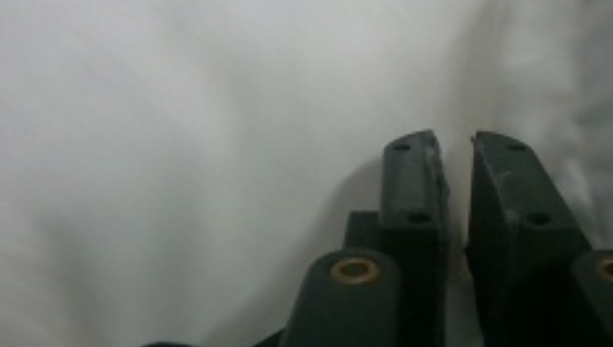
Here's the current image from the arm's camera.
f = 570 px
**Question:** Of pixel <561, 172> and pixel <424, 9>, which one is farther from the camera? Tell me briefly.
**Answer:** Farther: pixel <424, 9>

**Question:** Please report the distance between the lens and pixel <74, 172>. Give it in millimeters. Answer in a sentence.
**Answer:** Pixel <74, 172> sits about 146 mm away.

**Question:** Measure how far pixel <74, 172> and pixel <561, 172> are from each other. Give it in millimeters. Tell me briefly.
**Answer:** About 124 mm, straight-line.

